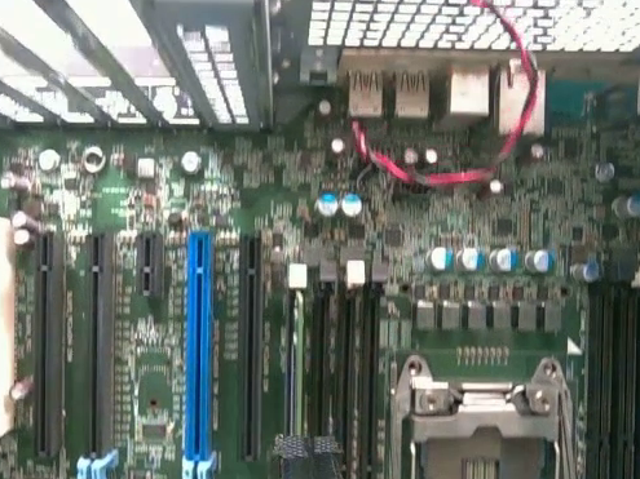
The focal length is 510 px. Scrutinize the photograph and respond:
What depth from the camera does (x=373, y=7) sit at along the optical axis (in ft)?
0.490

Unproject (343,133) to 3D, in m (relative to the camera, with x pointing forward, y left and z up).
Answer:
(0.212, -0.009, 0.043)

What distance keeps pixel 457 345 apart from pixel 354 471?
0.066 metres

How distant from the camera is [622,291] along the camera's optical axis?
0.208 metres

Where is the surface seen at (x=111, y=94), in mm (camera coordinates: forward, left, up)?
(167, 70, 48)

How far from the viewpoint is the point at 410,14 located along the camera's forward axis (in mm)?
154

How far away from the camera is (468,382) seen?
0.210 metres

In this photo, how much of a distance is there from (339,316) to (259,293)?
0.034 meters

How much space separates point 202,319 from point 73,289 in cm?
5.6

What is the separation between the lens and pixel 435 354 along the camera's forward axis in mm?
211

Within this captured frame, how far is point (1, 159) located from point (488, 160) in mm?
200

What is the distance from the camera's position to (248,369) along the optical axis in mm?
201

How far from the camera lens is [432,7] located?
15.0 cm

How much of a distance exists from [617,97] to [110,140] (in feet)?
0.662

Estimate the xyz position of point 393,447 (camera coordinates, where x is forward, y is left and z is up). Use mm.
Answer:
(206, -30, -85)

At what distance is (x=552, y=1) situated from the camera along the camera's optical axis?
148mm

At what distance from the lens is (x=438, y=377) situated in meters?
0.211

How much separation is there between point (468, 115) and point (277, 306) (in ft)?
0.337
